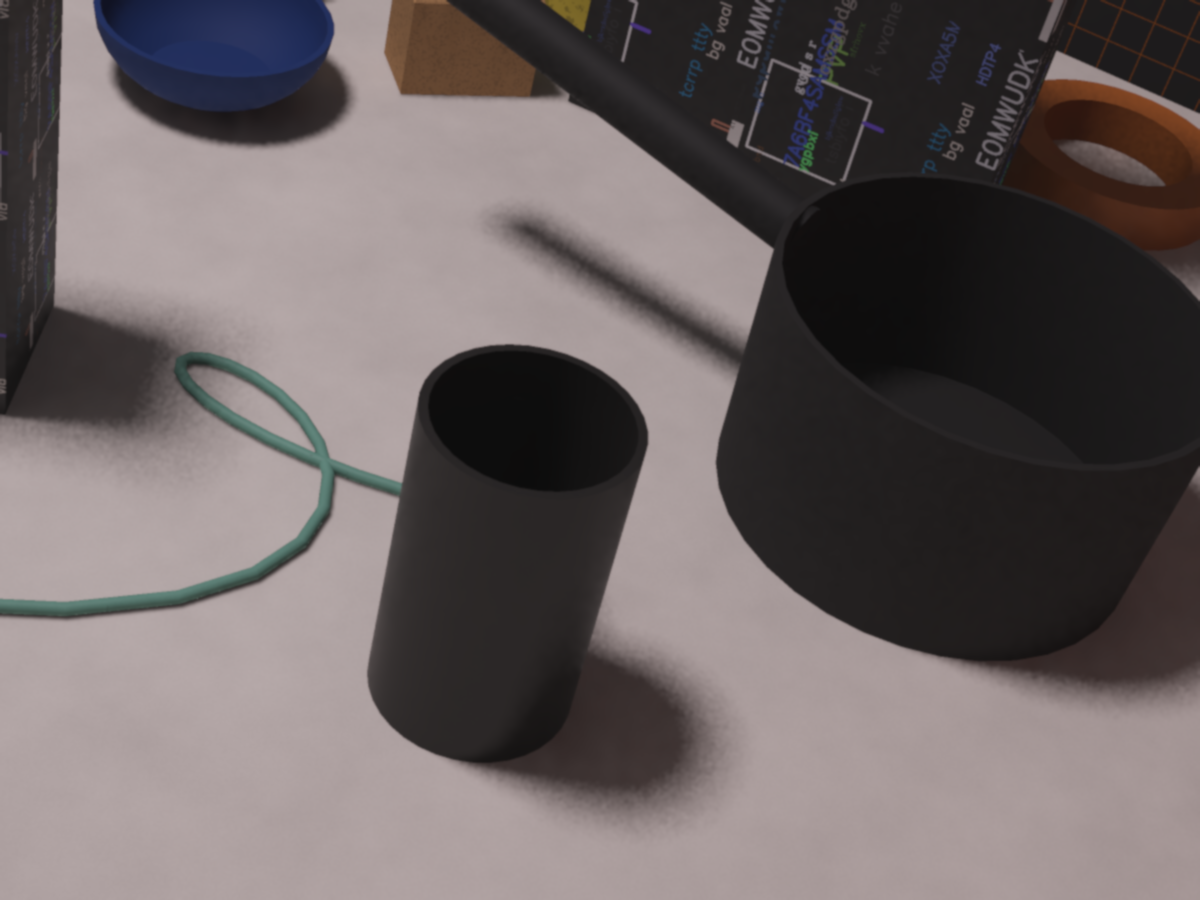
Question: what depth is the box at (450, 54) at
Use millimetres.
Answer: 884 mm

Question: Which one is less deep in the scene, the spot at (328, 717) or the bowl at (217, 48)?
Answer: The spot at (328, 717)

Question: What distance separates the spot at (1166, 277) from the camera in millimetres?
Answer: 728 mm

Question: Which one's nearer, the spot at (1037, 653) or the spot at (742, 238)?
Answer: The spot at (1037, 653)

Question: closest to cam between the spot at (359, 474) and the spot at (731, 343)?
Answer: The spot at (359, 474)

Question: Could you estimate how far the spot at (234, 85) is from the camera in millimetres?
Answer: 814 mm

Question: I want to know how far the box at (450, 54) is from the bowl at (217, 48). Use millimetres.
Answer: 106 mm

